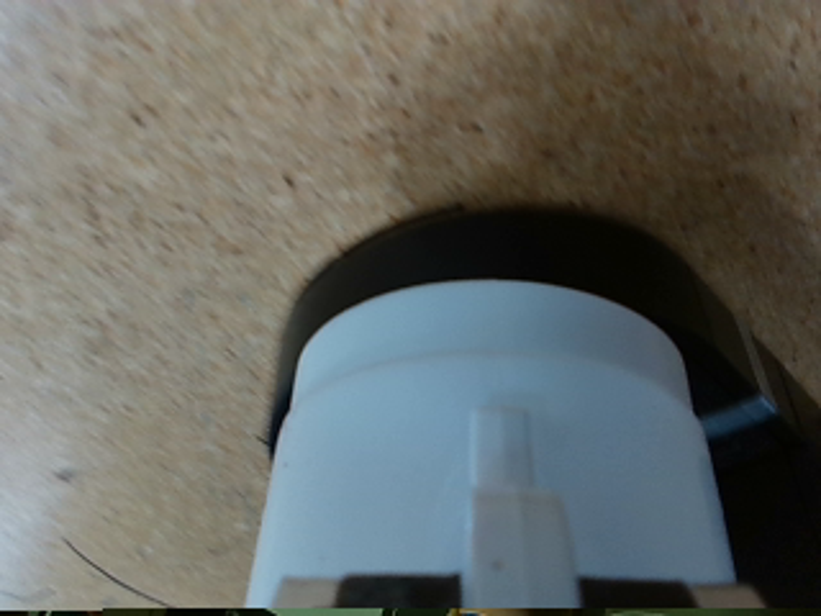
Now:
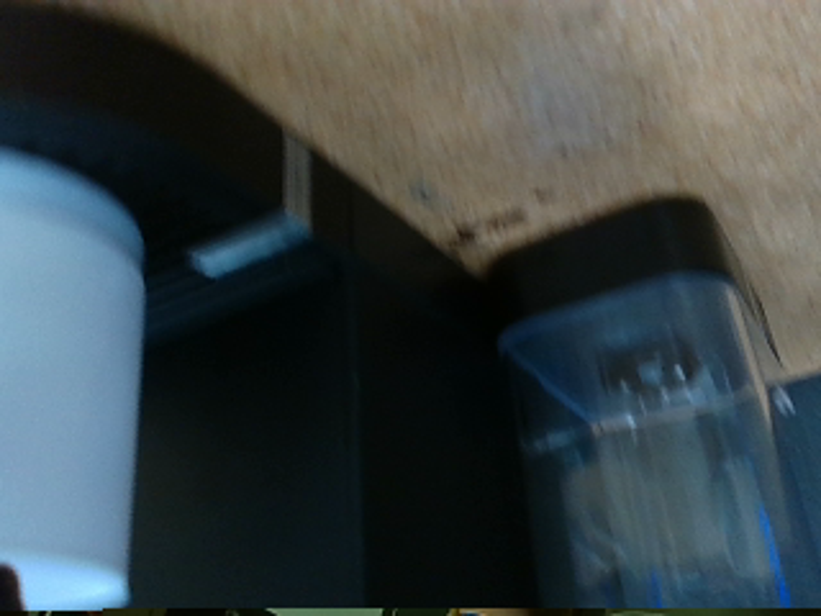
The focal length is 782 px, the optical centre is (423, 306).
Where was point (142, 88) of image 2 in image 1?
[659, 287]
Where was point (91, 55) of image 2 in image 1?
[617, 261]
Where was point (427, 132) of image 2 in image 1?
out of view
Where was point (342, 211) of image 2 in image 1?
[783, 389]
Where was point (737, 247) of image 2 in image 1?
out of view
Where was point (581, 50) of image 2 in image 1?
out of view
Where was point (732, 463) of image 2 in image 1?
out of view
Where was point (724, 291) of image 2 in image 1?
out of view
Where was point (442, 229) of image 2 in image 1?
out of view
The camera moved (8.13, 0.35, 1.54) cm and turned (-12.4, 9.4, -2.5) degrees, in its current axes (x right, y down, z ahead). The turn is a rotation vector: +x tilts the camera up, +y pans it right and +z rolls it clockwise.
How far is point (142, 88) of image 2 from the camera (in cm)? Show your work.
Match in image 1: (659, 287)
Lens distortion: small
With the camera's turn undone = (659, 287) rotated by (12.4, -9.4, 2.5) degrees = (533, 125)
Parallax in x = 533 − 142 = 391 px
Pixels from centre = 533 − 423 = 110 px
Depth = (focal length × move right − pixels from centre × move ahead) / parallax = (782 × 8.13 − 110 × 1.54) / 391 = (6357.66 − 169.4) / 391 = 6188.26 / 391 = 15.8 cm
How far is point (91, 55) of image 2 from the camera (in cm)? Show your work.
Match in image 1: (617, 261)
Lens distortion: small
With the camera's turn undone = (617, 261) rotated by (12.4, -9.4, 2.5) degrees = (494, 96)
Parallax in x = 494 − 91 = 403 px
Pixels from centre = 494 − 423 = 71 px
Depth = (focal length × move right − pixels from centre × move ahead) / parallax = (782 × 8.13 − 71 × 1.54) / 403 = (6357.66 − 109.34) / 403 = 6248.32 / 403 = 15.5 cm
